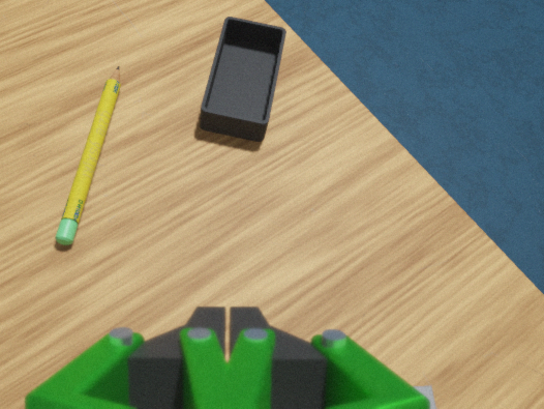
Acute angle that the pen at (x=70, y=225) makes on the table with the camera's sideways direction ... 83 degrees
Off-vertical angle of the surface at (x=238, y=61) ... 90 degrees
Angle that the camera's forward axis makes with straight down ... 28 degrees
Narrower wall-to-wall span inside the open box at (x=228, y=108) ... 0.032 metres
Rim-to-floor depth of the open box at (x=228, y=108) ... 0.015 metres
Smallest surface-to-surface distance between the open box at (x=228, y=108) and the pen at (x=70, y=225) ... 0.046 metres
